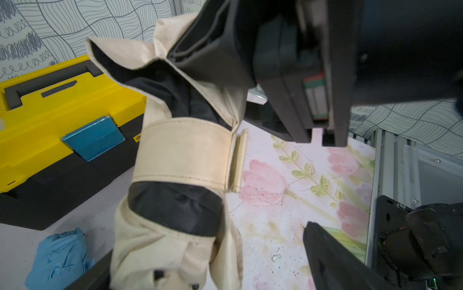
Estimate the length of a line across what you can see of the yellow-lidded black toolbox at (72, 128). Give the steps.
Real span ≈ 26.4 cm
Edges: (72, 59), (72, 208)
Span in the image = 208 - 59 = 149 px
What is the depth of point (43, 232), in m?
0.30
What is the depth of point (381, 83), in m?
0.05
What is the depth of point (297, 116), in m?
0.07
